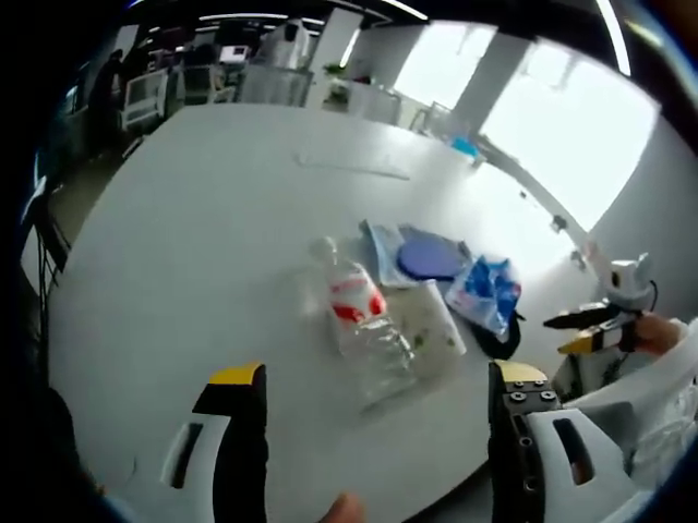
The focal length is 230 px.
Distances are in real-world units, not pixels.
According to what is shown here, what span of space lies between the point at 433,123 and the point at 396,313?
1.937m

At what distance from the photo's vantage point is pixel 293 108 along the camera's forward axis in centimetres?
74.2

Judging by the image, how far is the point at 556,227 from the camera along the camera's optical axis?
117.3cm

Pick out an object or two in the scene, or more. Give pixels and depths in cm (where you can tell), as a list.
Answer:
- black cable coil [506,350]
- blue tissue pack [488,292]: 28.0 cm
- table [196,240]: 22.8 cm
- blue disc [425,256]: 34.4 cm
- red label [351,309]: 18.9 cm

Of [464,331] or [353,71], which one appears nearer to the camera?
[464,331]

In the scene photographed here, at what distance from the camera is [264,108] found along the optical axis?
65.8cm

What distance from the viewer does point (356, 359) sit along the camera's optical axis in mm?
205

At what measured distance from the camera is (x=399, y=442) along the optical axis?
169 millimetres

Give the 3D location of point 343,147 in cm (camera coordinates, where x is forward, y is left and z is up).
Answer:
(56.3, 7.5, 32.3)

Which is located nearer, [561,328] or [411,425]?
[411,425]

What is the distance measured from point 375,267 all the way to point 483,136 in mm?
2824

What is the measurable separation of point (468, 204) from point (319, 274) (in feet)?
1.727

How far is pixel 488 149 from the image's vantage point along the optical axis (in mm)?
2189

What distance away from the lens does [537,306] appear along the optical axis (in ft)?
1.334

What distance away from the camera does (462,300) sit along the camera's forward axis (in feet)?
0.939

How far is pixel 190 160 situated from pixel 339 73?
344.2cm

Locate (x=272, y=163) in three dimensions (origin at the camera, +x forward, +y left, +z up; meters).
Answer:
(0.396, 0.195, 0.205)

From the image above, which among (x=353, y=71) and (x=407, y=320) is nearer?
(x=407, y=320)
